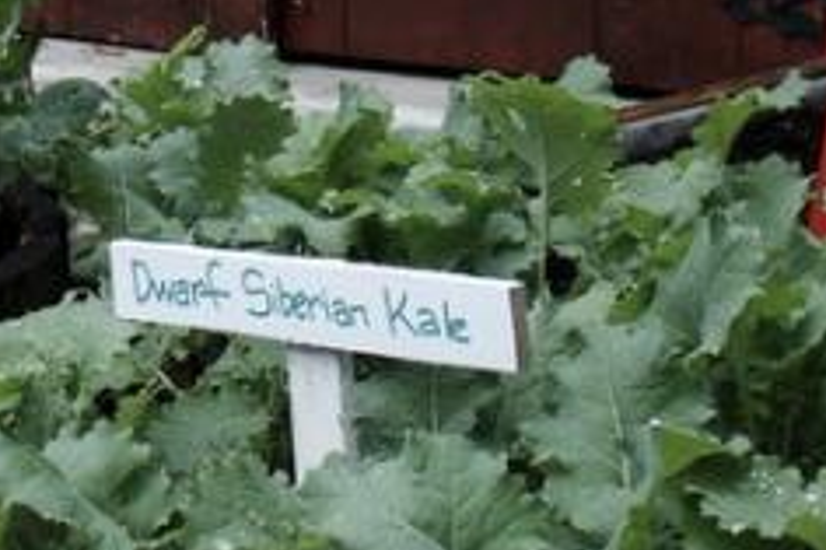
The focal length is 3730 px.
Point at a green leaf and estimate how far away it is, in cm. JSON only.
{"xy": [432, 523], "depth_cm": 190.2}
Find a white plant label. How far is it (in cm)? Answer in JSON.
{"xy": [323, 320], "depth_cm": 198.9}
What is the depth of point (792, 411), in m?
2.054
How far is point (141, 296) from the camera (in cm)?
208.0
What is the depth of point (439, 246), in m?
2.226
